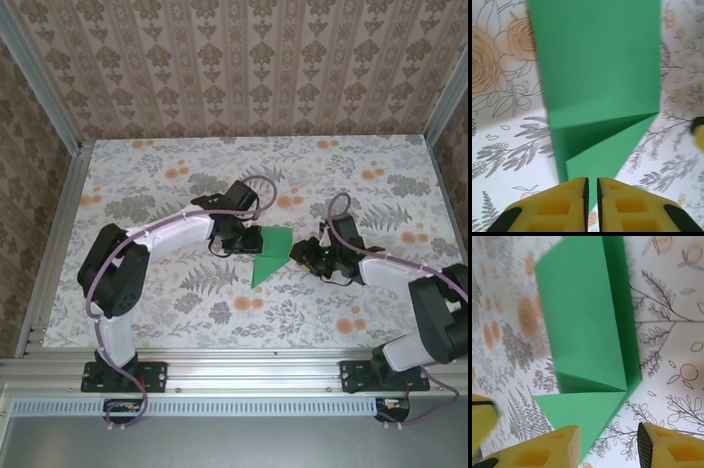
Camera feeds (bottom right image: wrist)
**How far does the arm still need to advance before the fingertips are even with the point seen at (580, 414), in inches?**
2.0

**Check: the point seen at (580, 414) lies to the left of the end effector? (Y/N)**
Y

